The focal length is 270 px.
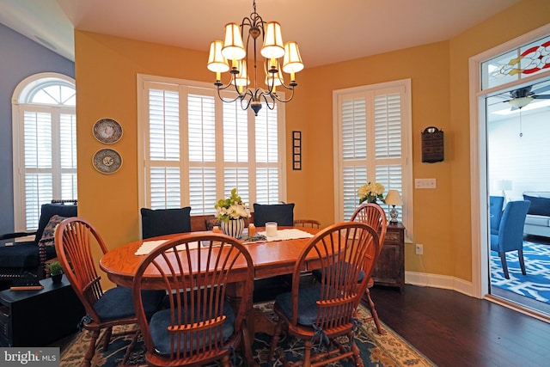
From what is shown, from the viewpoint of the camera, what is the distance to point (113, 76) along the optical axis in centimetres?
295

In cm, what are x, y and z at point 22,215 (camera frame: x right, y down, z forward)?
(-384, 48, 412)

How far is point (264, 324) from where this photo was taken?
2.23 m

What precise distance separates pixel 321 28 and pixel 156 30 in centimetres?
174

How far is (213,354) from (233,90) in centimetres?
298

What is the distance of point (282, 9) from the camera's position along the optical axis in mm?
2521

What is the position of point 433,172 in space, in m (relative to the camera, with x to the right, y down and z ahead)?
(1.87, -0.13, 3.19)

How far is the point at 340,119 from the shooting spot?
3.62m

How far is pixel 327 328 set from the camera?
152 cm

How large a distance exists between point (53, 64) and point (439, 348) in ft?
20.1

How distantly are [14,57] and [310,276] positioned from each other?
5.35m

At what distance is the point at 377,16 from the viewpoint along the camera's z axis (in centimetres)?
263

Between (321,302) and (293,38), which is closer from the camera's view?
(321,302)

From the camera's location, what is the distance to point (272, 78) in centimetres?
211

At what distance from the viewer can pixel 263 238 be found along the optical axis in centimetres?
227

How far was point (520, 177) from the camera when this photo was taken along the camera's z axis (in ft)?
20.1

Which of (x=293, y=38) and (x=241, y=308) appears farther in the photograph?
(x=293, y=38)

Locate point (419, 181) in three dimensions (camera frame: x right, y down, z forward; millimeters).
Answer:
(1734, -21, 3242)

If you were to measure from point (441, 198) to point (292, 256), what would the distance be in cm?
235

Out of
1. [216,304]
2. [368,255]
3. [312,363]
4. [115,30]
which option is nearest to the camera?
[216,304]

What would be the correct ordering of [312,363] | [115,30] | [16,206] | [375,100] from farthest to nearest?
[16,206], [375,100], [115,30], [312,363]

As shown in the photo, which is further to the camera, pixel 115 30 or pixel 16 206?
pixel 16 206

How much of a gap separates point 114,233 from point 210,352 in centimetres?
221
